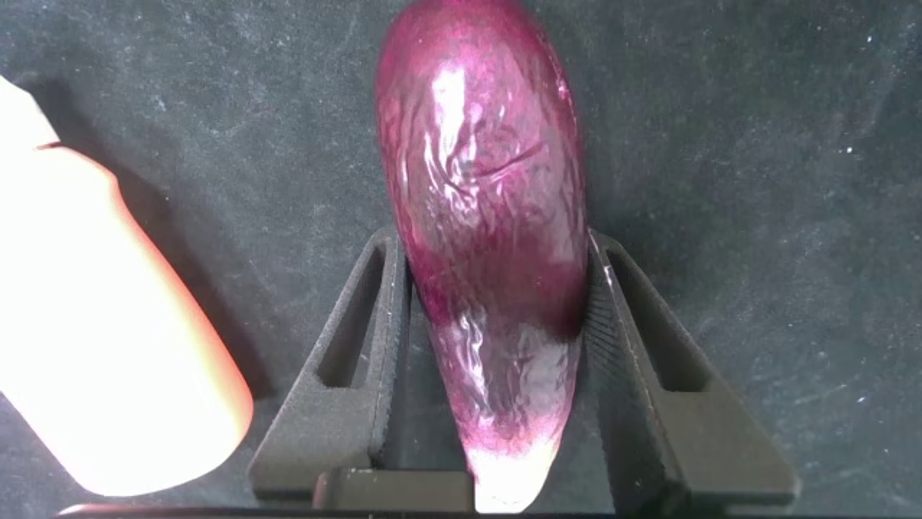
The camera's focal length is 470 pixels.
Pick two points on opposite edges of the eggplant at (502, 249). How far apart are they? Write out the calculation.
Real size: about 3.8 cm
Endpoints: (411, 266), (587, 235)
Size in pixels = sqrt((587 - 411)^2 + (266 - 235)^2) = 179 px
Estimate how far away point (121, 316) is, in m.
0.115
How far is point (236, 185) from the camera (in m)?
0.126
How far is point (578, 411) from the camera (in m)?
0.159
